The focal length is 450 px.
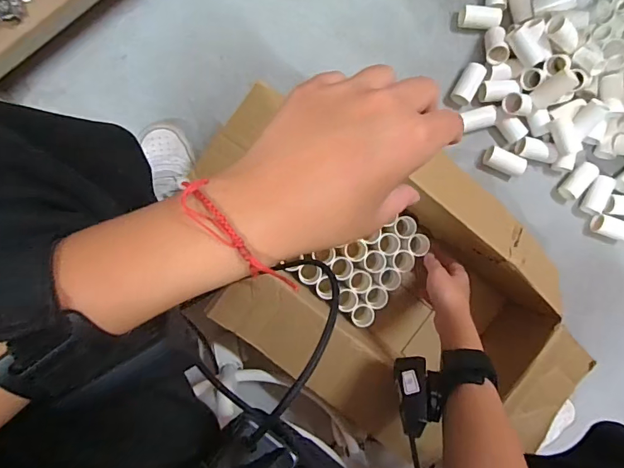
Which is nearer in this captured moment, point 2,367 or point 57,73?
point 2,367

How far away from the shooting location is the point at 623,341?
683 millimetres

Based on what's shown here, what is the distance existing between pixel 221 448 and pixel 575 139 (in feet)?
1.957

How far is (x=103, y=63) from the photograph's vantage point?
23.44 inches

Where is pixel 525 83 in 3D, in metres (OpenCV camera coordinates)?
(0.301, -0.212, 0.616)

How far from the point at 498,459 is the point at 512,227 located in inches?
11.83

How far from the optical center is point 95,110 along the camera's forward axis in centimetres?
60.9

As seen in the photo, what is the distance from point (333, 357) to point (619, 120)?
533 mm

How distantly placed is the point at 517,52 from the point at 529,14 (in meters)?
0.071

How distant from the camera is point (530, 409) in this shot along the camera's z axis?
20.84 inches

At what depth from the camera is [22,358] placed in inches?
6.29

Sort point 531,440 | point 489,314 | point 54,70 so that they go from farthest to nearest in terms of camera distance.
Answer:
point 489,314 → point 54,70 → point 531,440

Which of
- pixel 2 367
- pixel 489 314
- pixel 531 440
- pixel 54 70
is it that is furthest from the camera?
pixel 489 314

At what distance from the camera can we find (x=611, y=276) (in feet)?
2.204

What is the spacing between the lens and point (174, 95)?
2.071ft

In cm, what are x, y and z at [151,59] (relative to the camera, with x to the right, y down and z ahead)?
(-21.9, -23.8, 61.0)

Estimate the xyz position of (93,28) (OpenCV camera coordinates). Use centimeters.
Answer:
(-28.1, -26.5, 57.8)

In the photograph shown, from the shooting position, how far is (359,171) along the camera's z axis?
0.582ft

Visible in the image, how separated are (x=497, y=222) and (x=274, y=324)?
0.969ft

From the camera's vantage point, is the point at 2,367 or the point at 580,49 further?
the point at 580,49

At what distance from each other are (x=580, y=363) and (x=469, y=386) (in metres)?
0.235

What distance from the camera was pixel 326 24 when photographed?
62.5 cm
